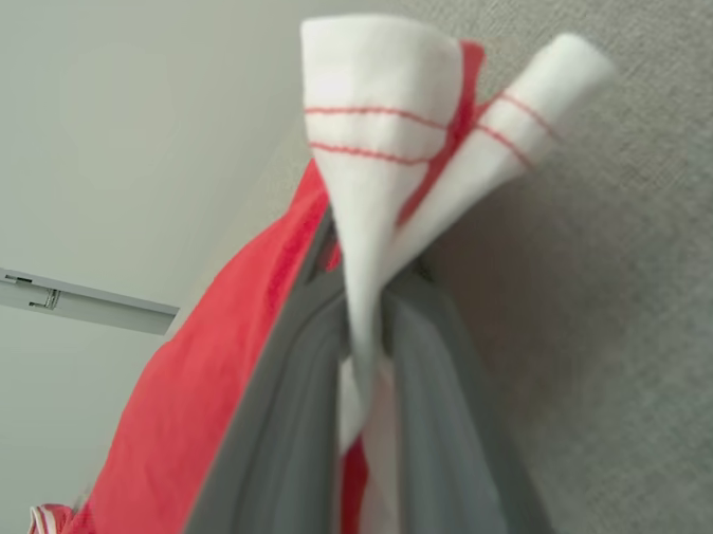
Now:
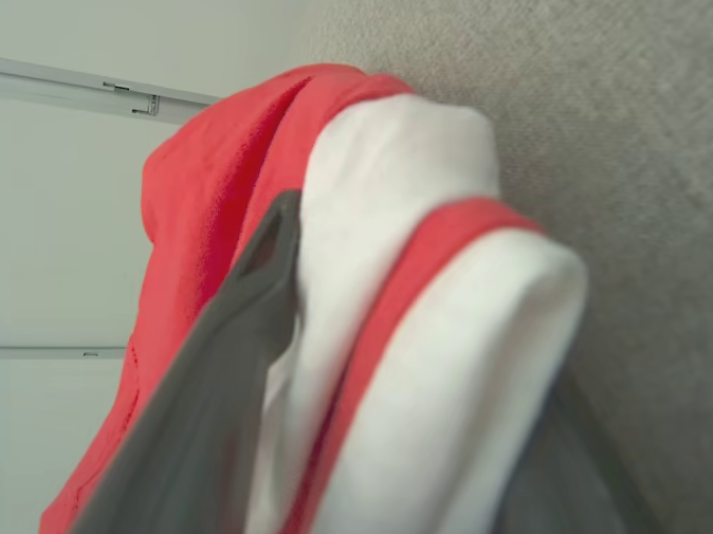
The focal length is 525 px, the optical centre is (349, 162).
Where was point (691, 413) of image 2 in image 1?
out of view
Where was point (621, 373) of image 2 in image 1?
out of view
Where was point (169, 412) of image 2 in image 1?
on the gripper
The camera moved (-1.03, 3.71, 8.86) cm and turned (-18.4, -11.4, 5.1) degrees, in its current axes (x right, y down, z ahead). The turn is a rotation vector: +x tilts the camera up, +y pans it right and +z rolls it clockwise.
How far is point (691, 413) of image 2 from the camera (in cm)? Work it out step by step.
Match in image 1: out of view, so can't triangulate
Depth by eye ≈ 7.3 cm
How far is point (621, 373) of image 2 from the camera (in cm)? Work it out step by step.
Match in image 1: out of view, so can't triangulate
Depth by eye ≈ 8.4 cm
